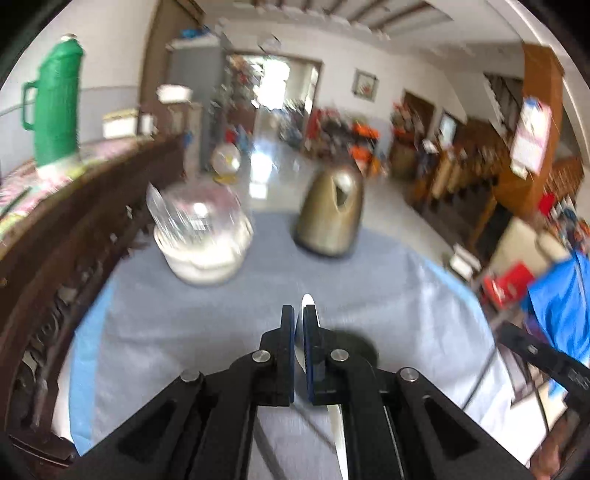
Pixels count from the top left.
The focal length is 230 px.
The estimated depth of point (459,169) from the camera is 2.44 meters.
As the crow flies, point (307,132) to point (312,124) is 0.19 meters.
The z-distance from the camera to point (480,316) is 0.42 meters.
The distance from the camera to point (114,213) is 0.35 meters.
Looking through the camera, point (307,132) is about 3.90 meters away.
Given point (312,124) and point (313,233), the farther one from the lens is point (312,124).
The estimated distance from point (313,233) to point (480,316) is 0.49 meters.
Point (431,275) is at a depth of 0.54 meters.
